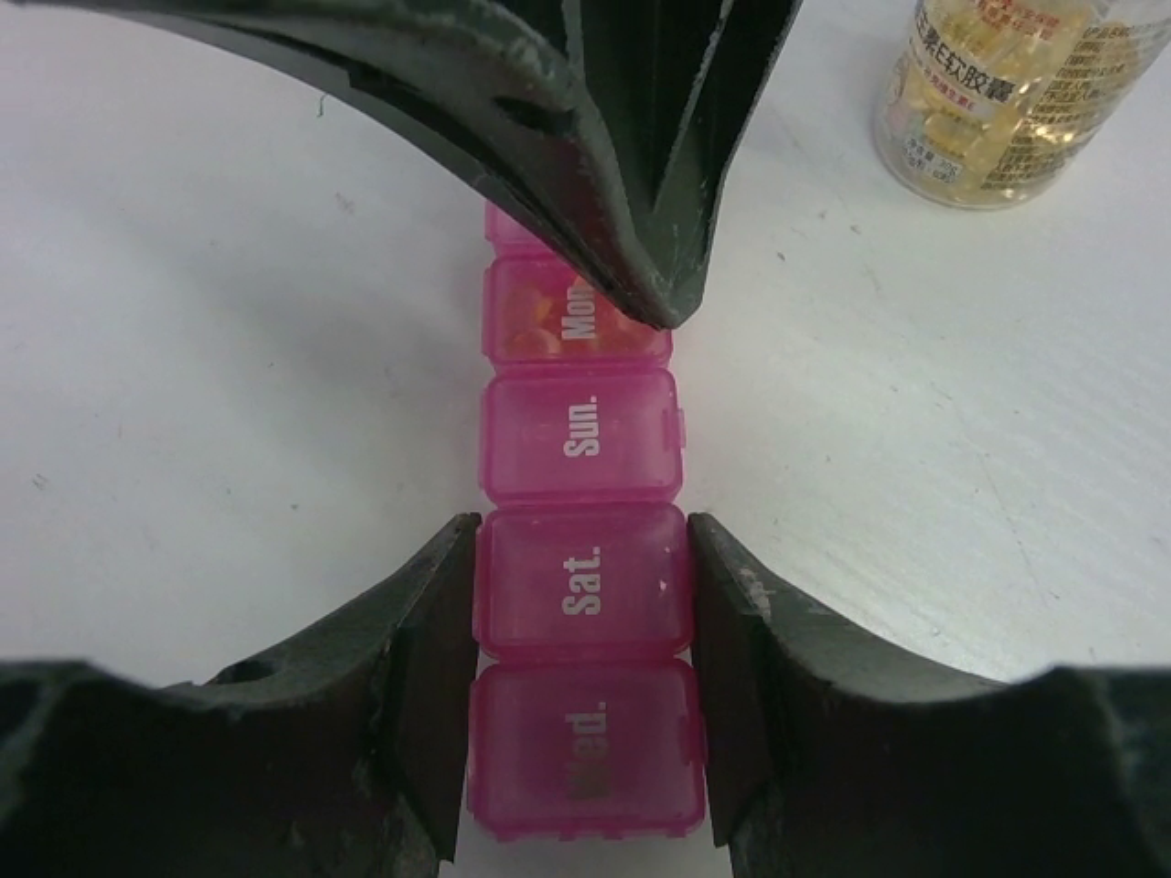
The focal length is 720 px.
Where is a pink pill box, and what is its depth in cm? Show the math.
Position in the image: (588, 749)
Endpoints: (582, 665), (588, 835)
Size in pixels = √((588 − 582)² + (835 − 665)²) = 170 px
Physical size ≈ 2.7 cm
Depth = focal length × physical size / size in pixels = 720 × 2.7 / 170 = 11.4 cm
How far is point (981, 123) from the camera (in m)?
0.157
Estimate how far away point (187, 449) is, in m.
0.167
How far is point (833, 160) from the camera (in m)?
0.189
